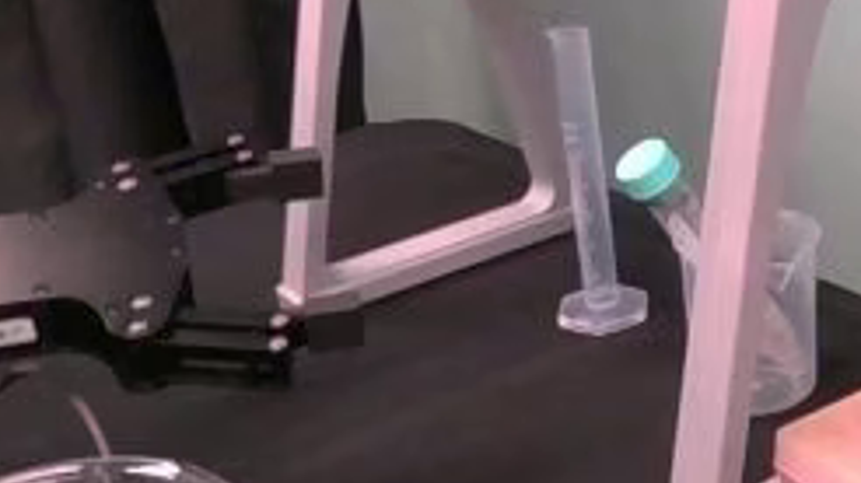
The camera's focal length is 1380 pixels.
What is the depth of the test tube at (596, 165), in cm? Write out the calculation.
True size ≈ 11.8 cm
Edge pixels: (593, 66), (602, 332)
Size in the image = √((602 − 593)² + (332 − 66)²) = 266 px
Depth = focal length × true size ÷ size in the image = 1380 × 11.8 ÷ 266 = 61.2 cm
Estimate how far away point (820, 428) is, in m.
0.422
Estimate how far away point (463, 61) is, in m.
1.466
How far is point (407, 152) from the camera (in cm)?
84.9
